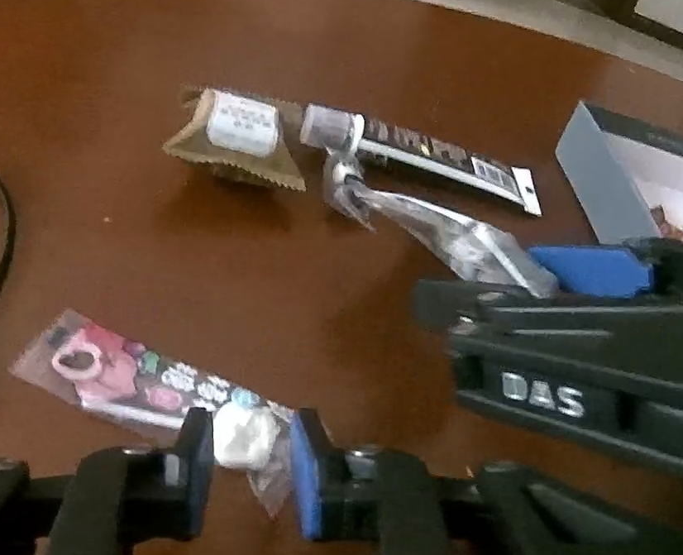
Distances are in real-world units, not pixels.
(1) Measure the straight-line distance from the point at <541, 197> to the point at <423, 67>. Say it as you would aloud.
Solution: Six inches.
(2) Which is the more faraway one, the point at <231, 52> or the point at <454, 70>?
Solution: The point at <454, 70>.
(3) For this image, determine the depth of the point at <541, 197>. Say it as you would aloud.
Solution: Thirteen inches.
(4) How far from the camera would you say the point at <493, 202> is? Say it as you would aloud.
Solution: Twelve inches.
